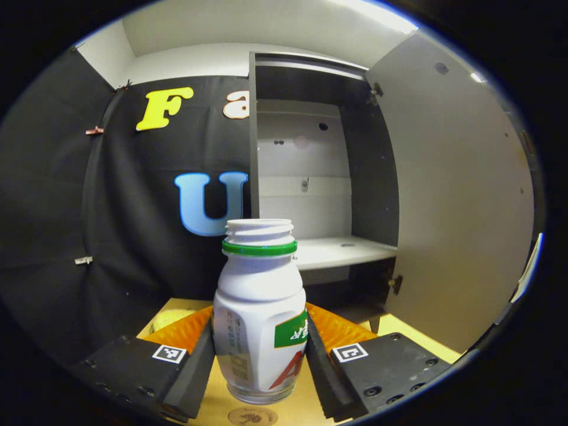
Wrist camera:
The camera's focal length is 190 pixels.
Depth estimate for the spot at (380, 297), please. approximately 43.8 cm
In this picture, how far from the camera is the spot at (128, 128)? approximately 61.0 cm
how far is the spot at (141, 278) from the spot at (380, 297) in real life approximately 95.5 cm
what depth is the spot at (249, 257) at approximately 8.4 cm
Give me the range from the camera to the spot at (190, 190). approximately 71.7 cm
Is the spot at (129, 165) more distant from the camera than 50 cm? yes
